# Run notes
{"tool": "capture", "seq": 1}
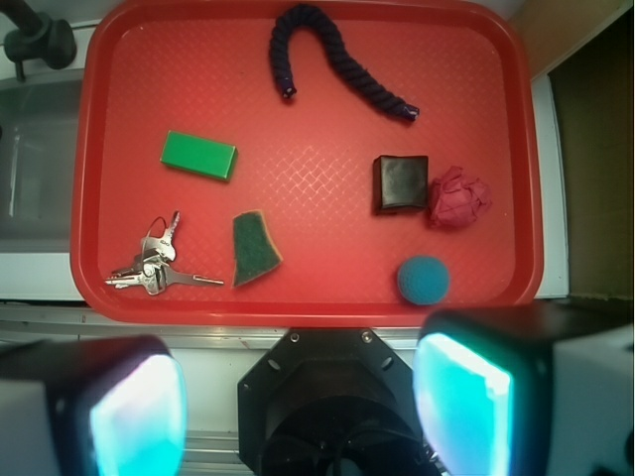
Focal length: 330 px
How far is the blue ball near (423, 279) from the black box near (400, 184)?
3.4in

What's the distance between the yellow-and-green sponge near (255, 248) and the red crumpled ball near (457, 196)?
7.0in

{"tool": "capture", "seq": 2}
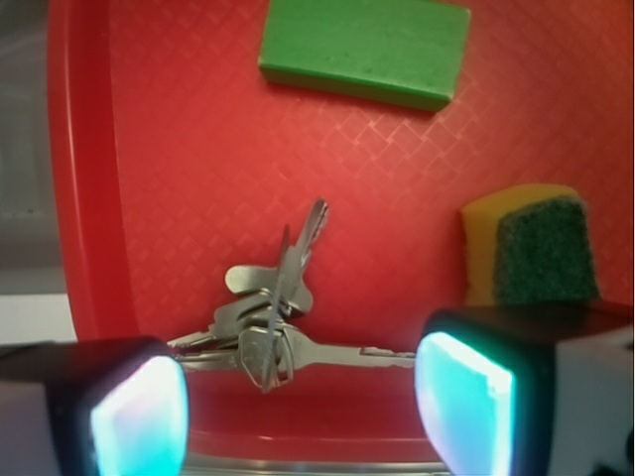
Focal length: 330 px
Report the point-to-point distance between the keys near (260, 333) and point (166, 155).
3.2in

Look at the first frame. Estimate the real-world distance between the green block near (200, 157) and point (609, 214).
14.8in

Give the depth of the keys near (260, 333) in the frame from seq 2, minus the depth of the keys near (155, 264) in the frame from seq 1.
-6.5in

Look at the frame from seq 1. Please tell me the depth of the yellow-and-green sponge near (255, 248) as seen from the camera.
10.5in

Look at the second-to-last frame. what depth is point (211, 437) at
11.4in

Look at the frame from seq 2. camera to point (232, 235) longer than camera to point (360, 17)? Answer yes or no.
Yes

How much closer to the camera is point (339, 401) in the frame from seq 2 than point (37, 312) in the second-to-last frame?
6.6in

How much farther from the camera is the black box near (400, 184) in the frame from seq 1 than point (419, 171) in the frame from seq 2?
6.6in

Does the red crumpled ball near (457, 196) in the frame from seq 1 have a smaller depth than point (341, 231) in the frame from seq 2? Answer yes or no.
No

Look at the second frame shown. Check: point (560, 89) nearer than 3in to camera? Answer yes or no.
No

